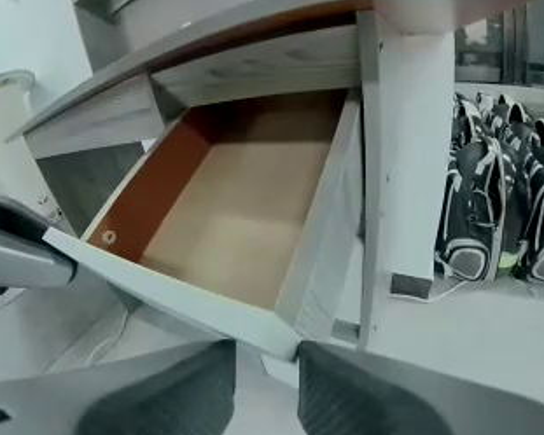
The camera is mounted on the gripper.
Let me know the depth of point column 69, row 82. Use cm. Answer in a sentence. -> In this image, the depth of point column 69, row 82 is roughly 100.8 centimetres.
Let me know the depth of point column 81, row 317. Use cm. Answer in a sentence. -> In this image, the depth of point column 81, row 317 is roughly 82.4 centimetres.
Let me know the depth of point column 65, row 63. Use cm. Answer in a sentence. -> In this image, the depth of point column 65, row 63 is roughly 94.7 centimetres.
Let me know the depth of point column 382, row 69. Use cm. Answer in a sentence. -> In this image, the depth of point column 382, row 69 is roughly 14.9 centimetres.
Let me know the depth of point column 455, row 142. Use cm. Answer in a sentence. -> In this image, the depth of point column 455, row 142 is roughly 87.5 centimetres.
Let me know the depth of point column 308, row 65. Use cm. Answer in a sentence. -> In this image, the depth of point column 308, row 65 is roughly 17.3 centimetres.
